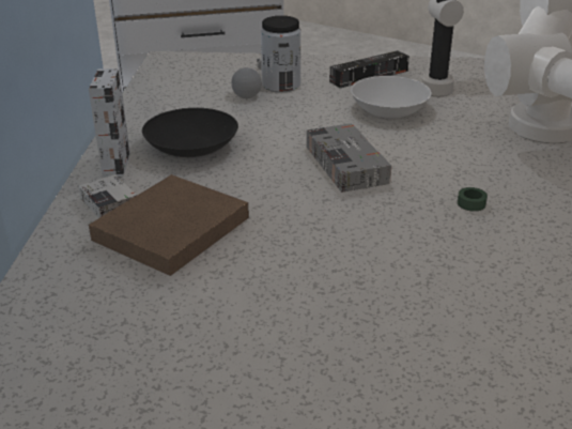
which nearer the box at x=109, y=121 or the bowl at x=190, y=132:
The box
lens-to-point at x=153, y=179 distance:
1.4 meters
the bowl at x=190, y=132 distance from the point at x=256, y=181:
0.2 meters
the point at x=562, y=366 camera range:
0.9 meters
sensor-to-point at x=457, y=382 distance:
0.9 meters
